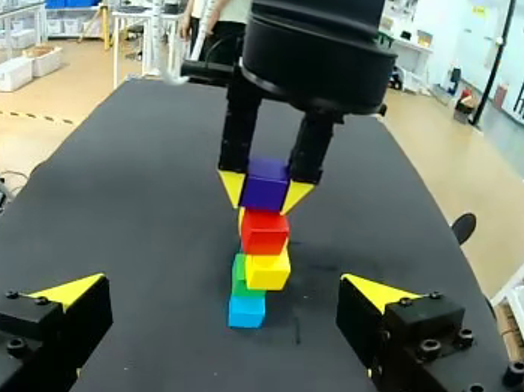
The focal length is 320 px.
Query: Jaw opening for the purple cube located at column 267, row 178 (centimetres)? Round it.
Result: Approximately 3 cm.
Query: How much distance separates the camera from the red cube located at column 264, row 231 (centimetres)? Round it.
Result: Depth: 23 cm.
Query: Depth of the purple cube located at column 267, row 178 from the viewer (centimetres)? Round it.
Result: I'd say 23 cm.
